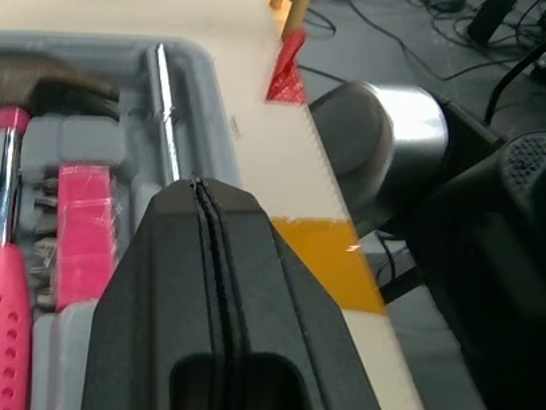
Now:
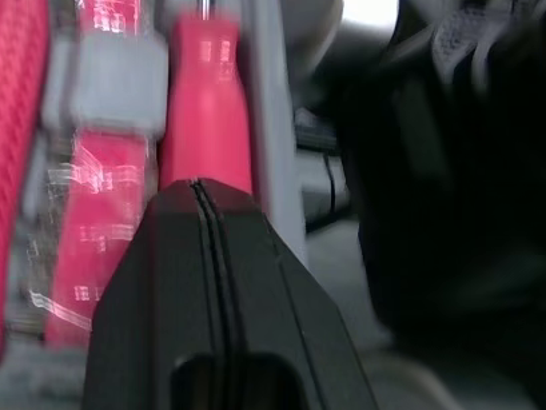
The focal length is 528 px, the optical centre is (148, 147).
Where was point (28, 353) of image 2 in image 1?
out of view
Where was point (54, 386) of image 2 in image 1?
out of view
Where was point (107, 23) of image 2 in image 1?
hidden
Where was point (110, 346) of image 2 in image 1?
on the gripper
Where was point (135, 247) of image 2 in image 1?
on the gripper
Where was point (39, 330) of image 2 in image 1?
out of view
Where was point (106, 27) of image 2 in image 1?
hidden
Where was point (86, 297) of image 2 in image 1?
out of view
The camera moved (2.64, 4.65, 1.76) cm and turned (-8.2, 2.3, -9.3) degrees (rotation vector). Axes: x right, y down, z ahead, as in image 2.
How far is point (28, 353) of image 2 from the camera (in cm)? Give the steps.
In image 1: out of view, so can't triangulate
Estimated depth ≈ 9.2 cm
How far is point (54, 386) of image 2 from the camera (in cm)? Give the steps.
In image 1: out of view, so can't triangulate
Estimated depth ≈ 8.8 cm
